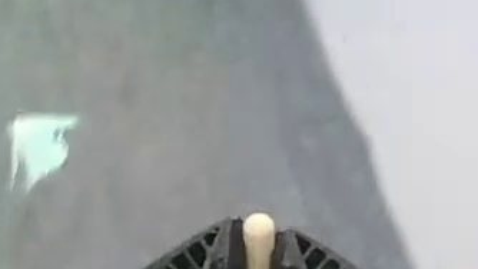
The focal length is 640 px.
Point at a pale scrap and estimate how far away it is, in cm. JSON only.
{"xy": [42, 148], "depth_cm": 37.0}
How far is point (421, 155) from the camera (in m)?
0.504
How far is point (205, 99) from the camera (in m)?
0.454
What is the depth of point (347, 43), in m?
0.552
